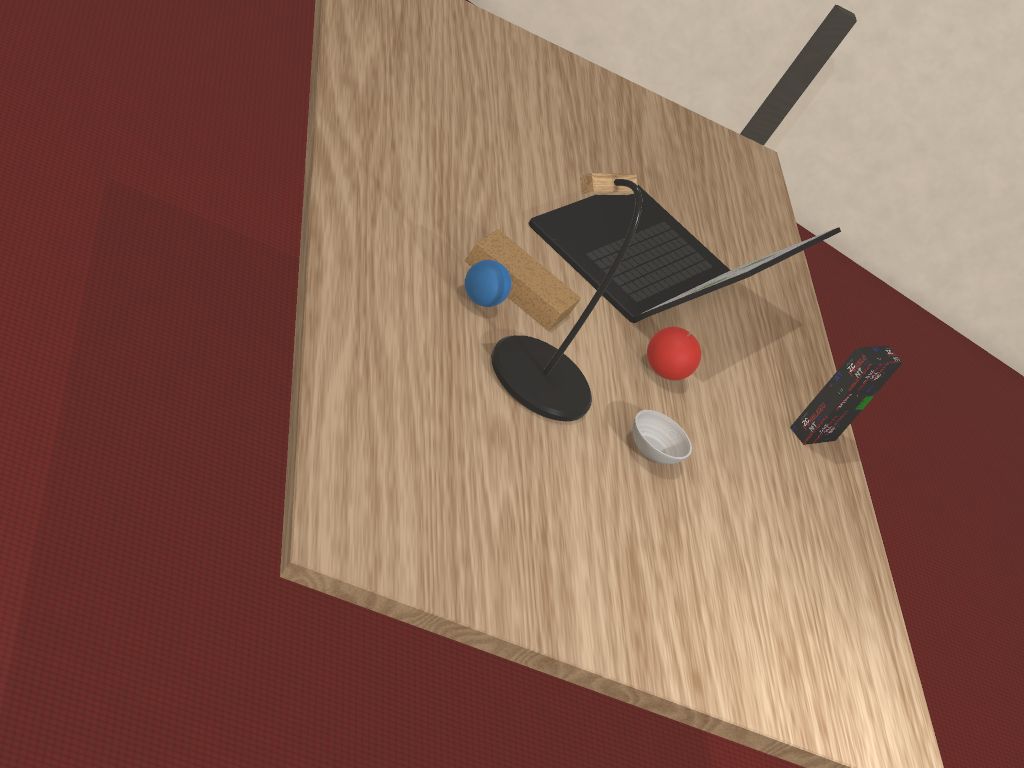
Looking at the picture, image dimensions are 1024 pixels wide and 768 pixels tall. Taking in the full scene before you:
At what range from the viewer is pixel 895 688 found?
273.3 centimetres

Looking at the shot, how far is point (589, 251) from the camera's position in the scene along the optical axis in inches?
123.49

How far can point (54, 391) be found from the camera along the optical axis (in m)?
3.600

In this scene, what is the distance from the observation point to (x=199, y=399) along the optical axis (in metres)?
3.793

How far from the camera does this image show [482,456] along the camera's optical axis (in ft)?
8.608

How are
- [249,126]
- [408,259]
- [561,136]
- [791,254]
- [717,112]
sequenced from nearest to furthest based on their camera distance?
1. [408,259]
2. [791,254]
3. [561,136]
4. [249,126]
5. [717,112]

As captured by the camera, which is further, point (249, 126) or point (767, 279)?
point (249, 126)

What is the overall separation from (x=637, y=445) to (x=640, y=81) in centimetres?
297.8

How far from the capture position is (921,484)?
5001 mm

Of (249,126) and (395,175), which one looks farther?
(249,126)

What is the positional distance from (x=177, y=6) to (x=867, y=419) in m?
1.969

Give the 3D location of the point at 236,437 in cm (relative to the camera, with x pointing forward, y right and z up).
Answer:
(376.9, -51.1, -9.9)

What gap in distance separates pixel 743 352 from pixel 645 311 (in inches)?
8.23

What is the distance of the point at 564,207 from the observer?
319.7 cm

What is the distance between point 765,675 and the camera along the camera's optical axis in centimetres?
260.1

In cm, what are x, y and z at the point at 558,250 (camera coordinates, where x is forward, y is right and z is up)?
(310.2, 7.1, 20.4)

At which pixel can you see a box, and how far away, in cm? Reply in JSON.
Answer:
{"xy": [846, 394], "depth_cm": 301.6}

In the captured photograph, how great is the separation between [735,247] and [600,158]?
0.898 feet
